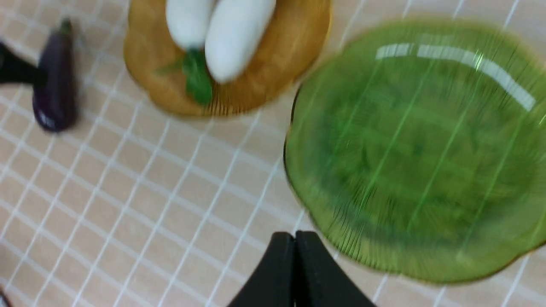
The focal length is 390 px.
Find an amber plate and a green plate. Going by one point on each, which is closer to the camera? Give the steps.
Amber plate: pixel (298, 55), depth ≈ 42.1 cm
Green plate: pixel (418, 149), depth ≈ 37.3 cm
Compare the depths: 37.3 < 42.1
Closer: green plate
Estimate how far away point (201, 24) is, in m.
0.417
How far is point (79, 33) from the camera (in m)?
0.519
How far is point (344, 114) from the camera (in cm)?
39.8
